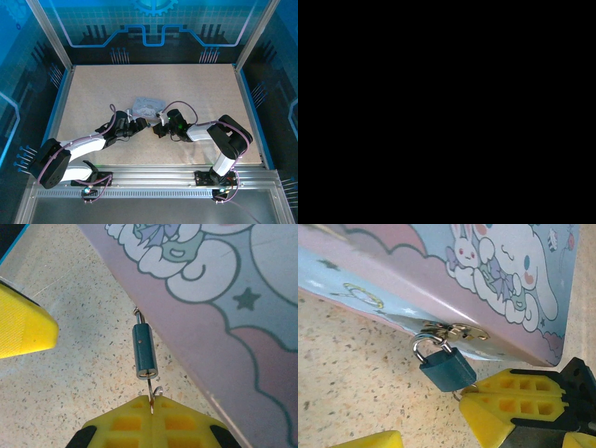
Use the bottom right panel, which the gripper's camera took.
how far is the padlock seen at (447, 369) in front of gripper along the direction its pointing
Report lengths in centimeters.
About 4.4 centimeters.
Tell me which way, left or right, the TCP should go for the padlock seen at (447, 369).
Left.
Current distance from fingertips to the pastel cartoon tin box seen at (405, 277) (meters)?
About 0.067 meters.
